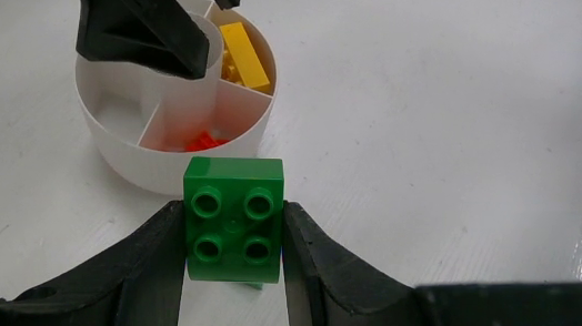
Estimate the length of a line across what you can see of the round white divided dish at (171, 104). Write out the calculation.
Real size ≈ 14.9 cm
Opposite edges: (93, 139), (269, 49)
Apparent size = √((269 − 93)² + (139 − 49)²) = 198 px
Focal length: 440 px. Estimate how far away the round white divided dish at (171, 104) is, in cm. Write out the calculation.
Depth = focal length × real size ÷ apparent size = 440 × 14.9 ÷ 198 = 33.1 cm
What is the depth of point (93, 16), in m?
0.20
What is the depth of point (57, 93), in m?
0.40
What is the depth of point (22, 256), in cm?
33.2
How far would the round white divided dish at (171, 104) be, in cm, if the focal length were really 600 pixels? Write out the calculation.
Depth = focal length × real size ÷ apparent size = 600 × 14.9 ÷ 198 = 45.2 cm
